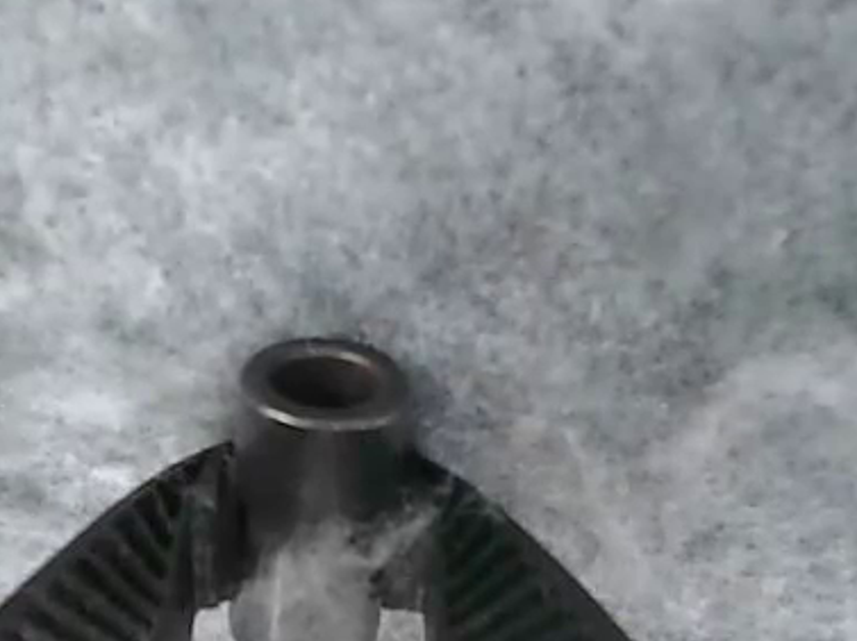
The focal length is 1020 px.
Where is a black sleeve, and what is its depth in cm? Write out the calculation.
Position in the image: (308, 530)
Opposite edges: (244, 501), (439, 515)
Apparent size = sqrt((439 - 244)^2 + (515 - 501)^2) = 196 px
Actual size: about 2.1 cm
Distance from the camera = focal length * actual size / apparent size = 1020 * 2.1 / 196 = 10.9 cm
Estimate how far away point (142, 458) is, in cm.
12.1
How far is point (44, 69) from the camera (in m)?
0.10
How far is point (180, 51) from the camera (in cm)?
10.0
